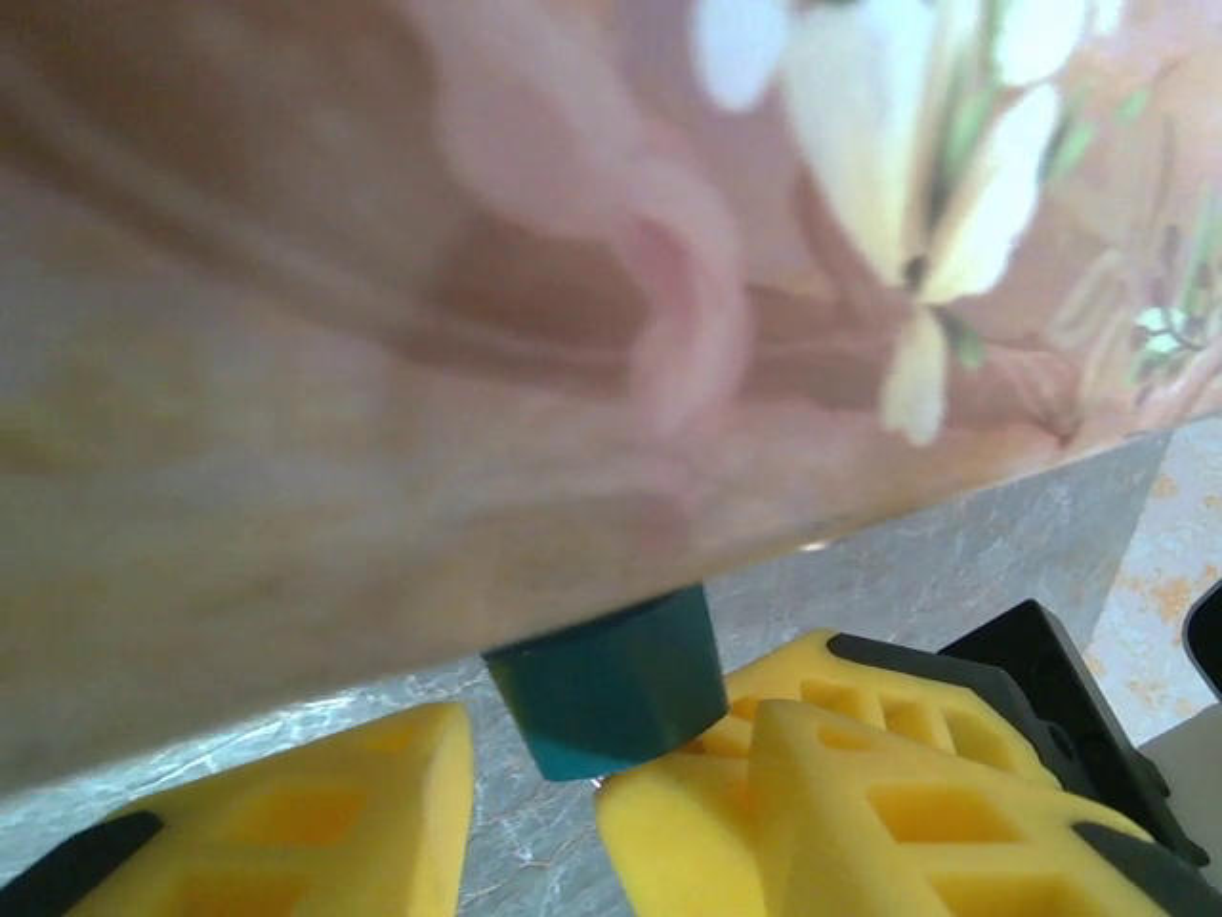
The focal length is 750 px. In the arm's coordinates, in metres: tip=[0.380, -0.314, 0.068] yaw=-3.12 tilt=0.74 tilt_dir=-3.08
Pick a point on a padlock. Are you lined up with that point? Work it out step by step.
Padlock: pixel (608, 684)
Spot straight below the gripper: (408, 573)
Gap right in the picture ≈ -0.007 m, after correcting for the viewing angle (in raw pixels, the point is right of the landing spot)
Gap up in the picture ≈ 0.016 m, after correcting for the viewing angle (in raw pixels, the point is below the landing spot)
Picture right, in the arm's axes = (cos(yaw), sin(yaw)) = (cos(-3.12), sin(-3.12)) = (-1.000, -0.022)
Picture up, in the arm's axes = (-sin(yaw), cos(yaw)) = (0.022, -1.000)
Move = gap right × picture right + gap up × picture up = -0.007 × (-1.000, -0.022) + 0.016 × (0.022, -1.000) = (0.007, -0.016) m
New position = tip + move = (0.380, -0.314) + (0.007, -0.016) = (0.387, -0.330) m
Length of the move = √(0.007² + (-0.016)²) = 0.017 m
Lined up (within 0.02 m)? 0.017 < 0.02, so yes
